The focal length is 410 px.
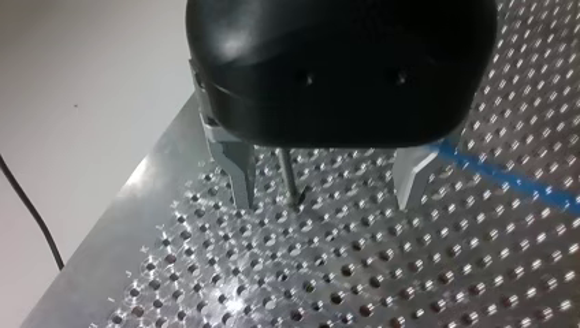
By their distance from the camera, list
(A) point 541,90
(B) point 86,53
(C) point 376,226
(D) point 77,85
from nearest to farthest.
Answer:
(C) point 376,226, (A) point 541,90, (D) point 77,85, (B) point 86,53

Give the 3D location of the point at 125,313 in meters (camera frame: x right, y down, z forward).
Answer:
(-0.115, 0.096, 0.285)

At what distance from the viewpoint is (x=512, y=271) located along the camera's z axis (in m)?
0.271

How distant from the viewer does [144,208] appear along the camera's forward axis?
32.6cm

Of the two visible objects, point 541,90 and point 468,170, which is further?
point 541,90

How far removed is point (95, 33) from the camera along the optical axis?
59.82 inches

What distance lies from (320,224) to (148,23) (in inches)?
57.77

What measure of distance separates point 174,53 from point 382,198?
1.294 metres

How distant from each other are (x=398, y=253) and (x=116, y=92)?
1.269 m

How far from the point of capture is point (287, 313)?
27.3 centimetres

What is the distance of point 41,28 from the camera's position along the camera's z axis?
1.561 m

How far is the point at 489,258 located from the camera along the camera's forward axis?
277mm

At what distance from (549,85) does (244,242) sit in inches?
11.10

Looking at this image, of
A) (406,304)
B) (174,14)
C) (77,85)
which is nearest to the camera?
(406,304)

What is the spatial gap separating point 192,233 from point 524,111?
28.0cm

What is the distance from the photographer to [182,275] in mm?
295

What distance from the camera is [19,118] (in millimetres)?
1296

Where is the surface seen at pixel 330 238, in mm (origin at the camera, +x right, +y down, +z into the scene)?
(27, 47, 300)

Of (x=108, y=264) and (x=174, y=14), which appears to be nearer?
(x=108, y=264)

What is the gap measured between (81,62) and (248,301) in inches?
55.96

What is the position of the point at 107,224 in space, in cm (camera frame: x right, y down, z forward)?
(-14.3, 4.0, 32.2)

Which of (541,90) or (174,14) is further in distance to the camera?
(174,14)

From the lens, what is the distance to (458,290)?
0.268 meters
